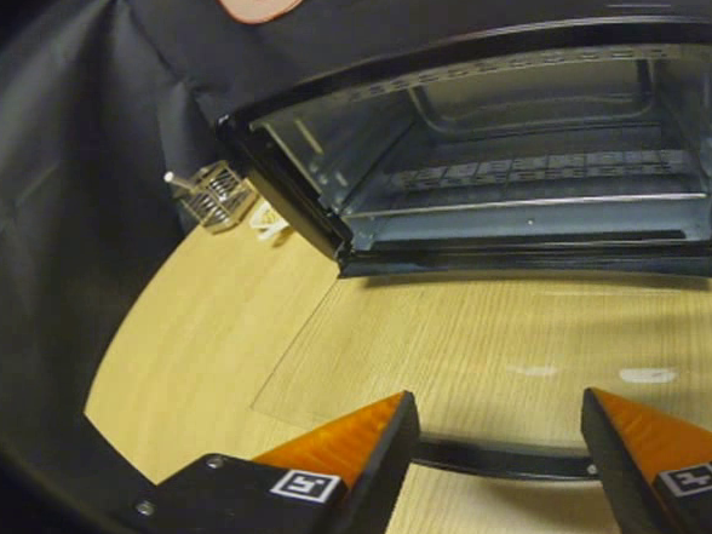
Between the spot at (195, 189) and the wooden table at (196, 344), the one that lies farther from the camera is the spot at (195, 189).
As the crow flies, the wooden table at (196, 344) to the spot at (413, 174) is 35.7 centimeters.
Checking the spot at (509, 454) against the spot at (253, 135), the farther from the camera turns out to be the spot at (253, 135).
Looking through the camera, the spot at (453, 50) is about 15.6 centimeters away.
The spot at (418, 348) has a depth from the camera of 29.1 centimeters.
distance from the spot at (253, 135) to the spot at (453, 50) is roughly 16.6 centimeters
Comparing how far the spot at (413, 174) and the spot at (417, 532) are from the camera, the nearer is the spot at (417, 532).
